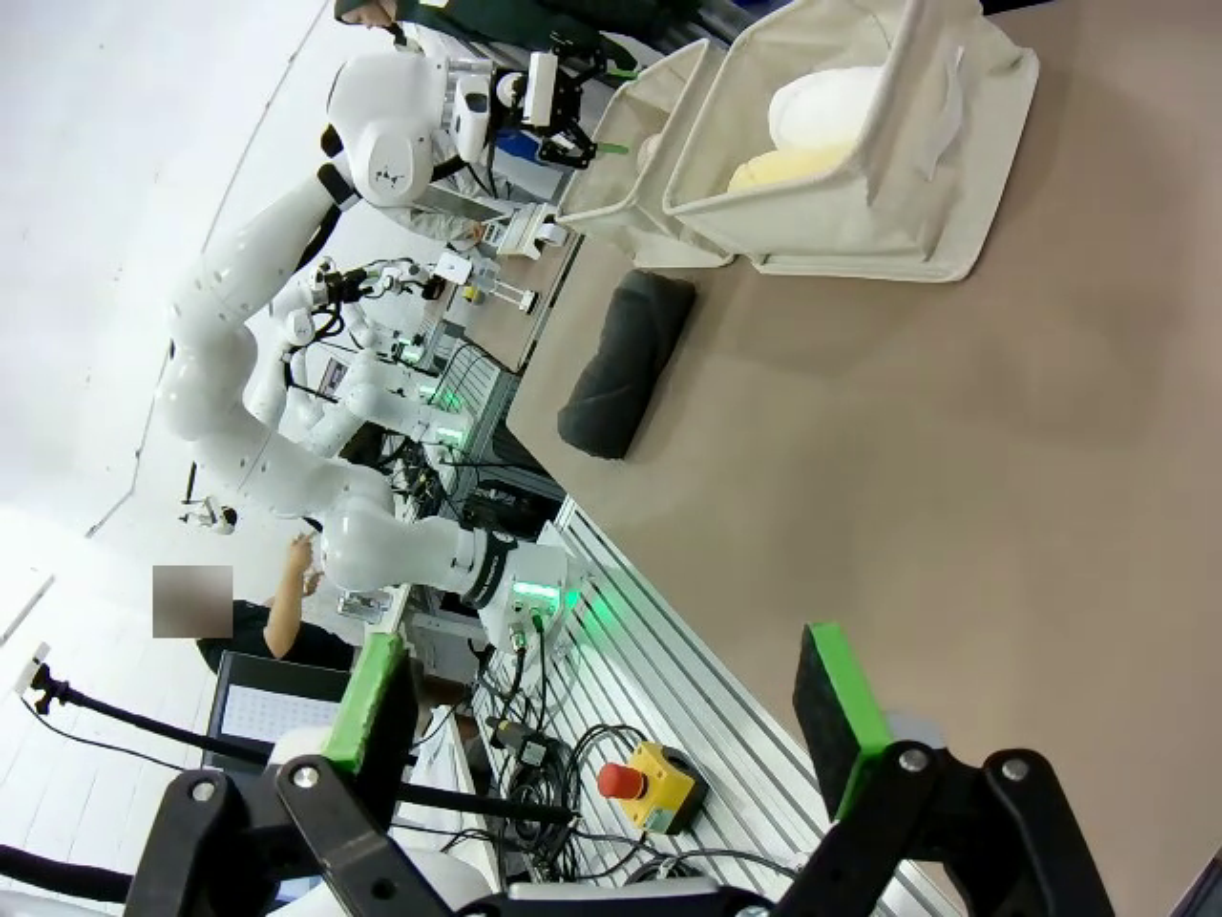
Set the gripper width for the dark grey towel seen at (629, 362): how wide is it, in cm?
approx. 7.0cm
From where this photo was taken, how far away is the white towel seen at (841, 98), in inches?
approx. 19.0in
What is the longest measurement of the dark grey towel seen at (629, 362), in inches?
approx. 8.2in
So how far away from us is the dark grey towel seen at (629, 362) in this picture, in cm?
approx. 72.9cm
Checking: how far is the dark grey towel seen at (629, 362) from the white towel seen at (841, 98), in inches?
approx. 13.8in
